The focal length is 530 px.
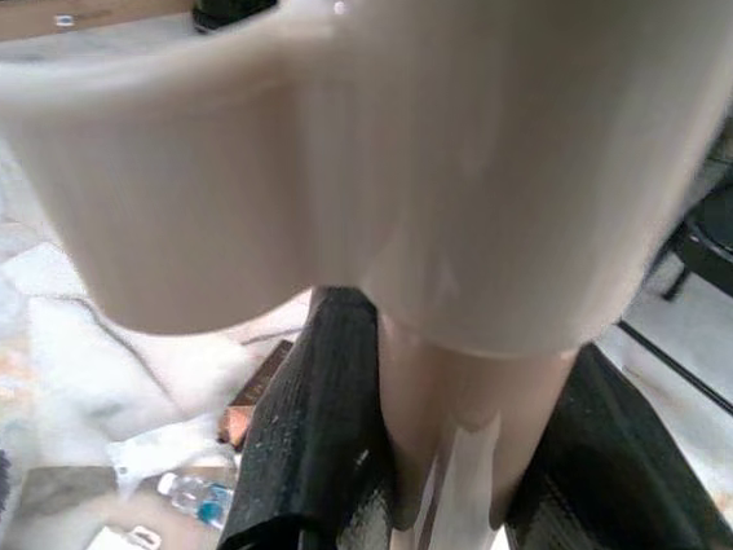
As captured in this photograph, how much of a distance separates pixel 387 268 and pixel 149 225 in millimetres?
30

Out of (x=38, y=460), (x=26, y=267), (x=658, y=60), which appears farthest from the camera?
(x=26, y=267)

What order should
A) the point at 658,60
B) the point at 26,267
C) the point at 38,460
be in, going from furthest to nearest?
the point at 26,267 > the point at 38,460 > the point at 658,60

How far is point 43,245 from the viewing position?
1.033 meters

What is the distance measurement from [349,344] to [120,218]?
3.2 cm

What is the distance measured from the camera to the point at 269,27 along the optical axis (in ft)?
0.183

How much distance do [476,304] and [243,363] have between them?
34.29 inches

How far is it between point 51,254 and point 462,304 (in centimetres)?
115.1

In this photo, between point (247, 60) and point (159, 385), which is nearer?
point (247, 60)

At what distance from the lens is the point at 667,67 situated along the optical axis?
4.9 centimetres

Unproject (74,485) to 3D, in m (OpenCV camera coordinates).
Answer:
(-0.415, 0.299, 0.728)

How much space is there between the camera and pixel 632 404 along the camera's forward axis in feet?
0.220

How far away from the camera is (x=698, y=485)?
65 mm

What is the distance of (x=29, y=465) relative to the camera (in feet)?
2.442

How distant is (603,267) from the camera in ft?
0.201

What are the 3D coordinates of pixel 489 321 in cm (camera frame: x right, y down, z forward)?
(1.5, 0.6, 6.3)

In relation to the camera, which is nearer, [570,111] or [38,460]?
[570,111]

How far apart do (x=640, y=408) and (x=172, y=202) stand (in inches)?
2.50

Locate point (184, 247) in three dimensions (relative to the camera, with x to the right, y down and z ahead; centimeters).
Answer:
(-2.3, -0.3, 6.5)

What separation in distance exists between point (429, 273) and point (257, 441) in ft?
0.092

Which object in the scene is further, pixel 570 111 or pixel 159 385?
pixel 159 385

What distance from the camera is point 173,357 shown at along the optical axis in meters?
0.886

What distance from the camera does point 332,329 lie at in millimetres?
68
